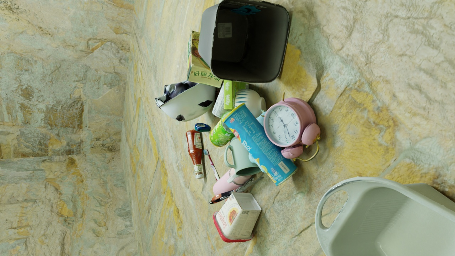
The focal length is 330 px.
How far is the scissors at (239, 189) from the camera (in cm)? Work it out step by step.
Edges: (209, 203), (263, 177)
Real span across the line of sight ~ 18.6 cm
Apparent span = sqrt((263 - 209)**2 + (203 - 177)**2) = 60 px
Depth = focal length * real span / apparent span = 330 * 18.6 / 60 = 102.3 cm
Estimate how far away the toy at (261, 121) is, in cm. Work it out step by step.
Edges: (262, 109), (262, 171)
Real span across the line of sight ~ 16.3 cm
Apparent span = 171 - 109 = 62 px
Depth = focal length * real span / apparent span = 330 * 16.3 / 62 = 86.8 cm
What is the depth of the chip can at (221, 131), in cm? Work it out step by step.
Edges: (231, 111), (209, 139)
Real span across the line of sight ~ 11.0 cm
Apparent span = sqrt((231 - 209)**2 + (139 - 111)**2) = 36 px
Depth = focal length * real span / apparent span = 330 * 11.0 / 36 = 100.8 cm
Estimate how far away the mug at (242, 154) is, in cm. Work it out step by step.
Edges: (232, 138), (259, 172)
Real span across the line of sight ~ 12.6 cm
Apparent span = sqrt((259 - 232)**2 + (172 - 138)**2) = 43 px
Depth = focal length * real span / apparent span = 330 * 12.6 / 43 = 96.7 cm
